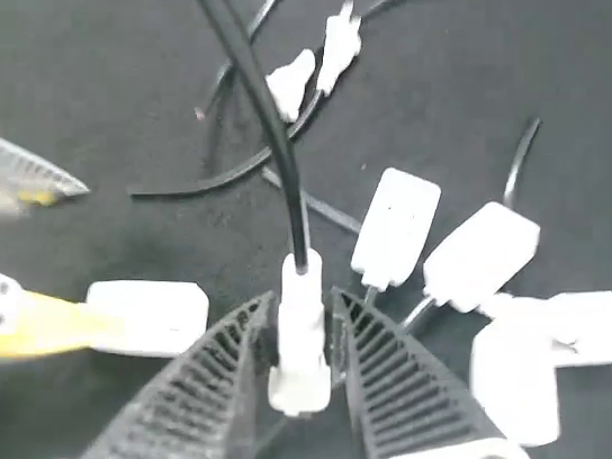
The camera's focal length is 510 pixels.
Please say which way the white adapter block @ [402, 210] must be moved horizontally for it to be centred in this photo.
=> Left
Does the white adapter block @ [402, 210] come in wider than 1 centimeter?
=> Yes
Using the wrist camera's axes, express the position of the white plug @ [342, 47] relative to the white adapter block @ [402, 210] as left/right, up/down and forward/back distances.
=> Left: 2.9 centimeters, then up: 9.6 centimeters, then forward: 4.2 centimeters
